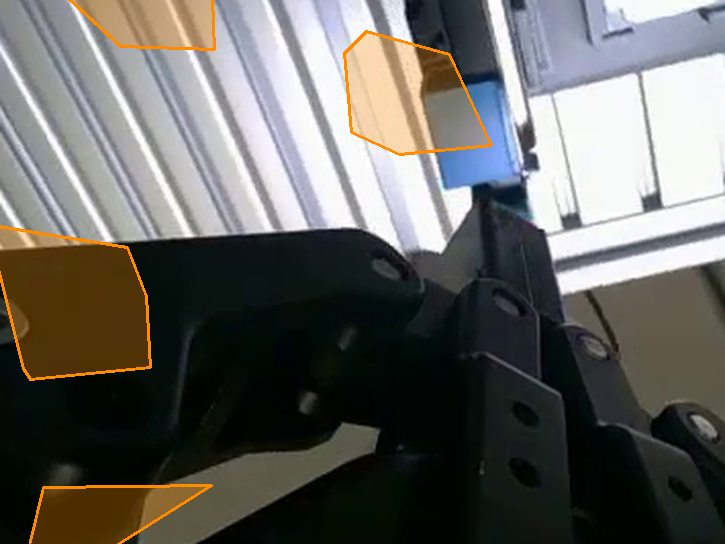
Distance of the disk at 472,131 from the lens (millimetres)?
About 199 mm.
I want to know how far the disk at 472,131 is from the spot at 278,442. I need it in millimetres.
About 116 mm.
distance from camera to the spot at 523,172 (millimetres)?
About 205 mm.
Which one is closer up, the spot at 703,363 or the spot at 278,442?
The spot at 278,442.
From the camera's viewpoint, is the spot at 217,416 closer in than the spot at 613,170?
Yep.
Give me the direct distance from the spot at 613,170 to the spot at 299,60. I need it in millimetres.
About 151 mm.
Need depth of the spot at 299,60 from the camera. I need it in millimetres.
About 358 mm.
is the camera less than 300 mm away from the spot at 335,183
Nope.
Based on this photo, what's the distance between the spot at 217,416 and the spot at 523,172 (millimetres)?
About 128 mm.
